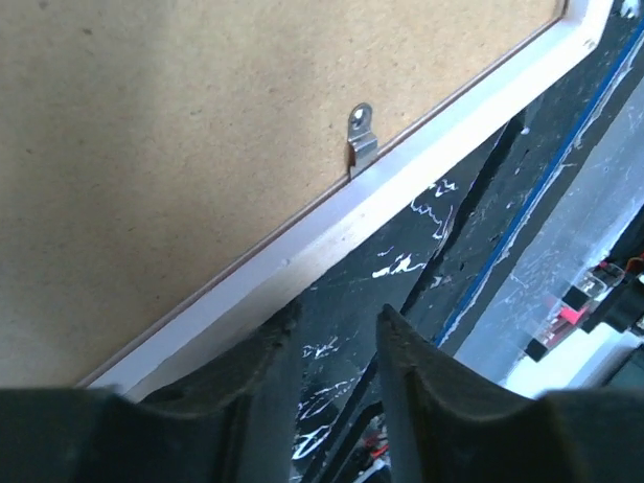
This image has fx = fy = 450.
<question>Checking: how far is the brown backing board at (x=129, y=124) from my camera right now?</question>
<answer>Approximately 0.082 metres</answer>
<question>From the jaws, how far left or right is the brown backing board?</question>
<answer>Left: 0.037 metres</answer>
